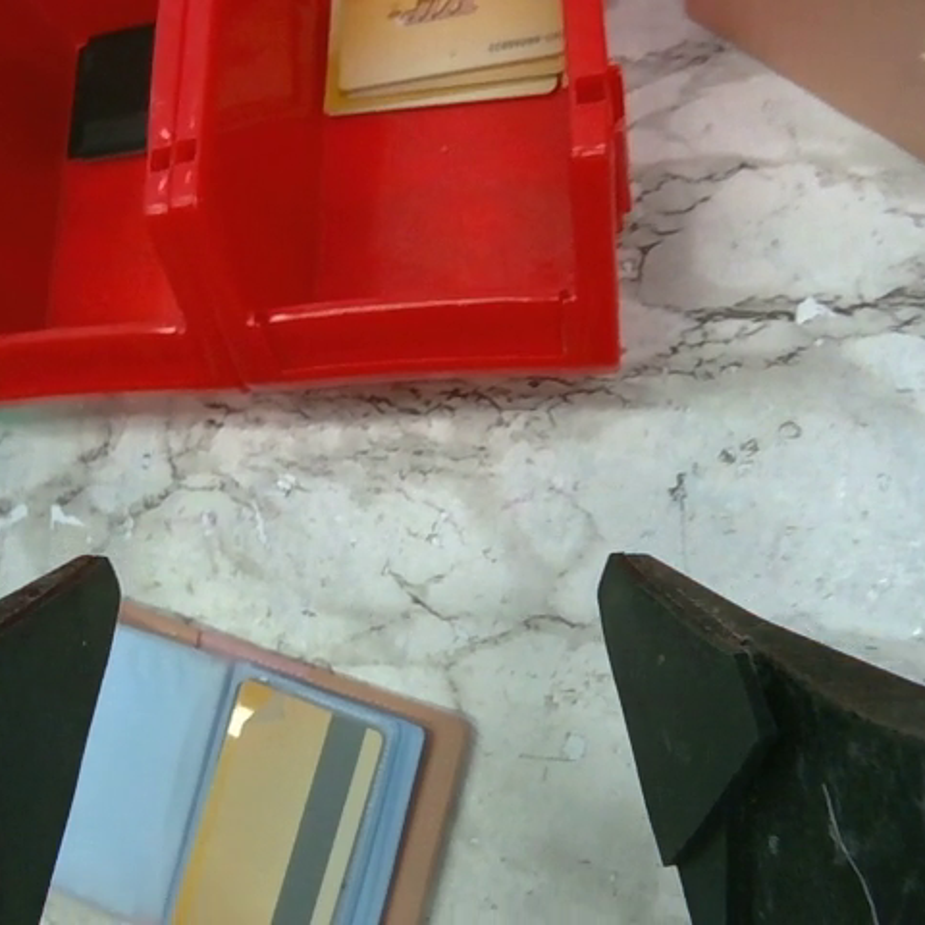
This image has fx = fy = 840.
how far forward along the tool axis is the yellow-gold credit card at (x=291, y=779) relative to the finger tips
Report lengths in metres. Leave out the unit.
0.014
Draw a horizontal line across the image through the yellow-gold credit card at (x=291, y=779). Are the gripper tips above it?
yes
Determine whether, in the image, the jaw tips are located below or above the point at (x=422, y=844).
above
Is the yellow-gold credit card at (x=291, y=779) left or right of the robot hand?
left
